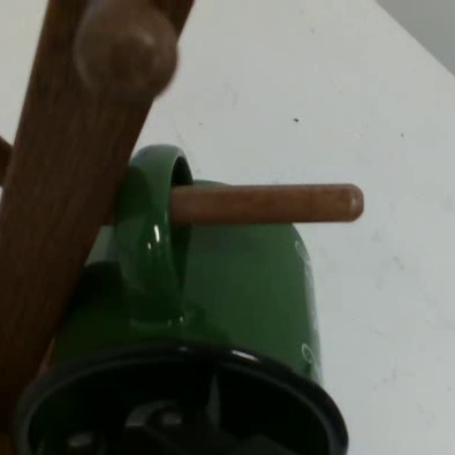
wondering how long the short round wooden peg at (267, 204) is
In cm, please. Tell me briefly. I'd put the short round wooden peg at (267, 204) at 4.4 cm.
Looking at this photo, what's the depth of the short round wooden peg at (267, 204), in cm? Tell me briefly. 16.1 cm from the camera.
